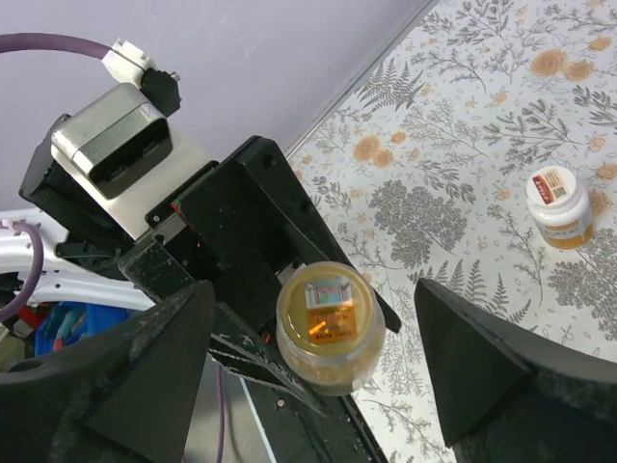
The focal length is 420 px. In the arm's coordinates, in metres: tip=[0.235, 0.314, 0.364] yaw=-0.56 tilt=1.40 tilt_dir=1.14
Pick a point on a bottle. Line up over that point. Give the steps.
Bottle: pixel (557, 202)
Going straight down, the gripper lands at: (342, 301)
Error right in the picture ≈ 0.072 m
Error up in the picture ≈ 0.137 m
Picture right, in the arm's axes = (cos(yaw), sin(yaw)) = (cos(-0.56), sin(-0.56)) = (0.847, -0.531)
Picture up, in the arm's axes = (-sin(yaw), cos(yaw)) = (0.531, 0.847)
Move = error right × picture right + error up × picture up = 0.072 × (0.847, -0.531) + 0.137 × (0.531, 0.847) = (0.134, 0.078) m
Target = tip + move = (0.235, 0.314) + (0.134, 0.078) = (0.369, 0.392) m
Distance to move = √(0.134² + 0.078²) = 0.155 m
Lined up already (within 0.02 m)? 0.155 ≥ 0.02, so no
